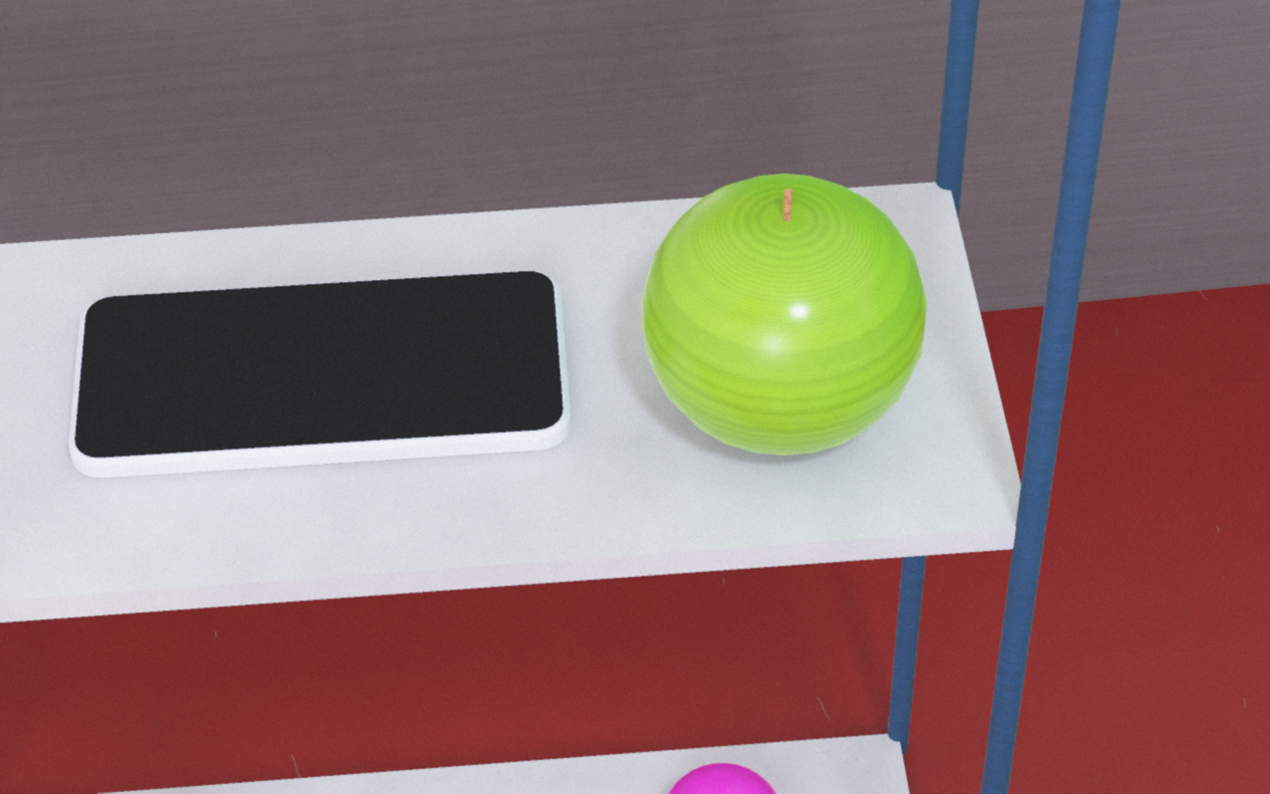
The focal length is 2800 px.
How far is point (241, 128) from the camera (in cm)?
118.6
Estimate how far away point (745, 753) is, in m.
1.138
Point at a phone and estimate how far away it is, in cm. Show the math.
Position in the image: (319, 373)
Endpoints: (74, 388), (565, 357)
Span in the image = sqrt((565 - 74)^2 + (388 - 357)^2) = 492 px
Real span ≈ 15.0 cm
Distance from the camera = focal length * real span / span in the image = 2800 * 15.0 / 492 = 85.4 cm
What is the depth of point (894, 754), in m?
1.136
